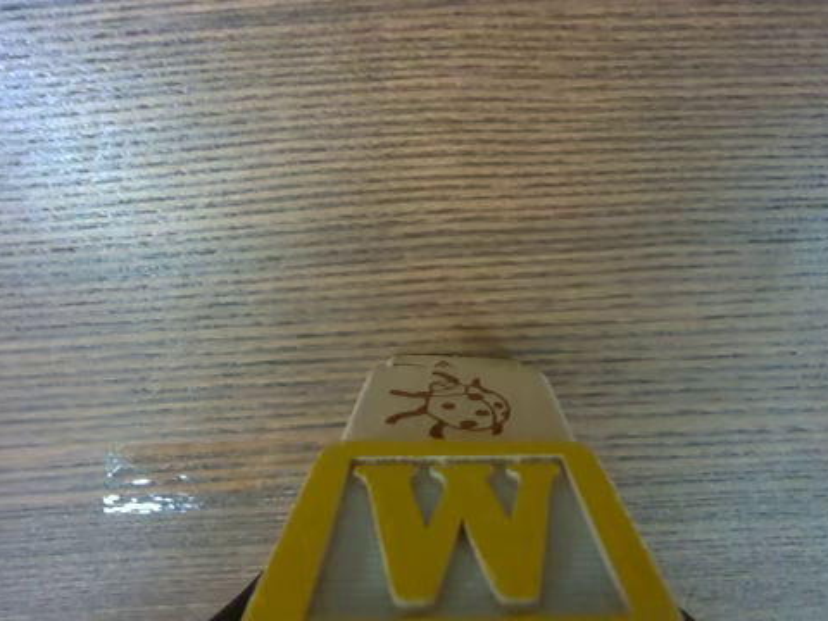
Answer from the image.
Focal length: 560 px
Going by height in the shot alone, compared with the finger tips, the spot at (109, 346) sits higher.
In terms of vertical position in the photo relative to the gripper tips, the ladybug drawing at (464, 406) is further up.
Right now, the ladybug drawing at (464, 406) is 1.8 centimetres from the gripper tips.
